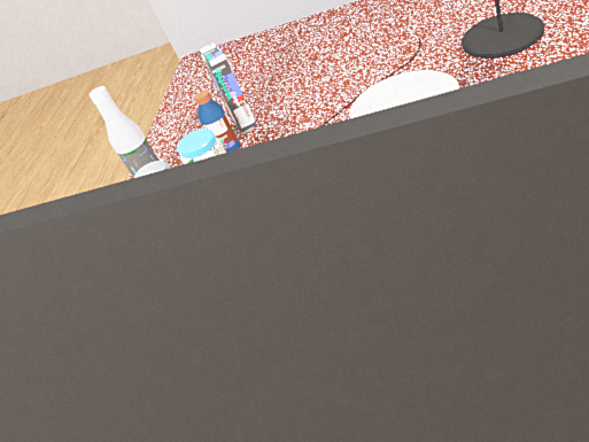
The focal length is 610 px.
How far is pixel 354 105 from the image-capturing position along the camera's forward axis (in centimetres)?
116.1

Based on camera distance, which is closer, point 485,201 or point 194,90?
point 485,201

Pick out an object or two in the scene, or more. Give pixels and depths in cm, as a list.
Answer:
- box (227, 87): 121.5 cm
- bottle (216, 121): 118.9 cm

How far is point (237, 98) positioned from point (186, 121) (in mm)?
233

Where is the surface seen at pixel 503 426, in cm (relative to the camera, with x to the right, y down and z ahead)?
(16.2, 16.0, 46.9)

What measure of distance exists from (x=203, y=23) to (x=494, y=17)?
806 millimetres

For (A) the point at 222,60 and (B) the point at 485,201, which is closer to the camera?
(B) the point at 485,201

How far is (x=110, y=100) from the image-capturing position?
3.611 ft

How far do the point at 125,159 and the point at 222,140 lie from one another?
18.8 cm

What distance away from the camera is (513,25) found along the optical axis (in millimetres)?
1186

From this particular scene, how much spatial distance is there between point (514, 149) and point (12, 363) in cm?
37.0

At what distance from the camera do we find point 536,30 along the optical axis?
3.749ft

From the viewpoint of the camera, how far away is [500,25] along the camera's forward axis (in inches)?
46.37

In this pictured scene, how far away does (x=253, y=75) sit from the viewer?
1486 millimetres

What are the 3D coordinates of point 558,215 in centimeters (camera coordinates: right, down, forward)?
(14.5, -0.3, 32.9)

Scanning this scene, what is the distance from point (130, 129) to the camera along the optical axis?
1126mm

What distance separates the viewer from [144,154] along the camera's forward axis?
45.38 inches

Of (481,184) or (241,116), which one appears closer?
(481,184)
